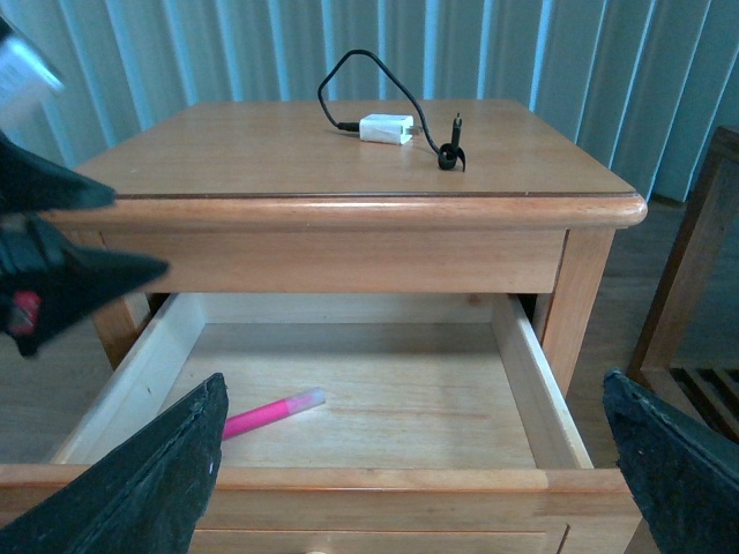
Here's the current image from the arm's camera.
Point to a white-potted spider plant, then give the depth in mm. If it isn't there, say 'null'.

null

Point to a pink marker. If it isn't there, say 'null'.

(271, 413)

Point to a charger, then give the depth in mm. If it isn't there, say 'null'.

(387, 128), 461mm

